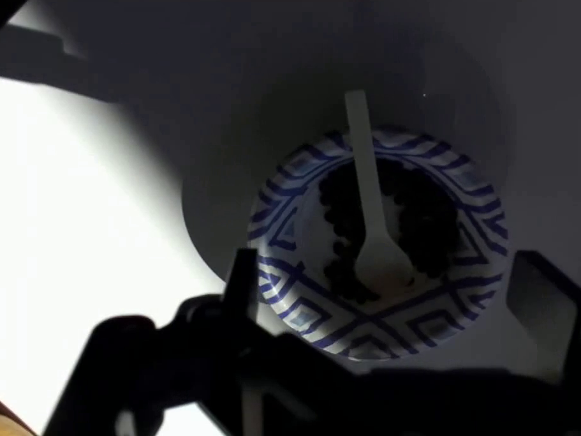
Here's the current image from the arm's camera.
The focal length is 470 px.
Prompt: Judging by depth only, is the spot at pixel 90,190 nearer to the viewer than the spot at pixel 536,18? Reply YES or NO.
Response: NO

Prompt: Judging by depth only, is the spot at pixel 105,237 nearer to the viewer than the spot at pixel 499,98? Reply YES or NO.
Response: NO

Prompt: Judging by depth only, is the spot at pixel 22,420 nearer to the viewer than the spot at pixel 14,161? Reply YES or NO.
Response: NO

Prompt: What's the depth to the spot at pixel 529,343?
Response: 0.326 m

